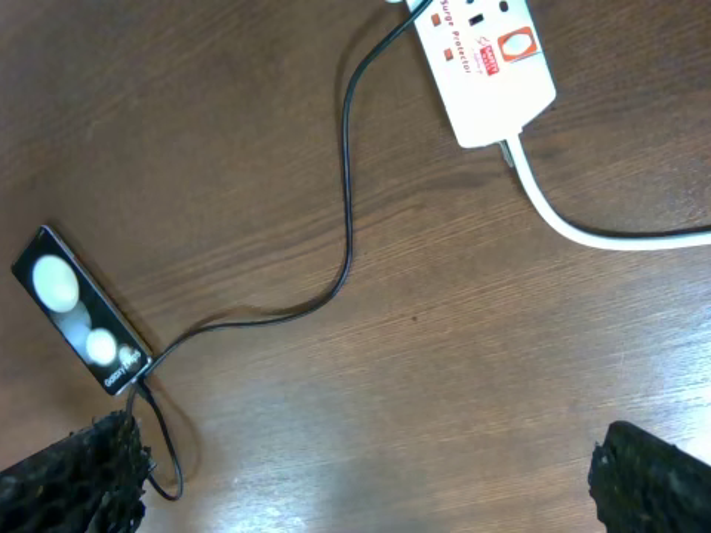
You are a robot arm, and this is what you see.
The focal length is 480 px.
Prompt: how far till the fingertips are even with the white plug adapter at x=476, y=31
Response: 0.255 meters

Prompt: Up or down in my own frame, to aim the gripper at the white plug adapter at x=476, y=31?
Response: up

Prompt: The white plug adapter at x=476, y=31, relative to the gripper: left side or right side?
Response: right

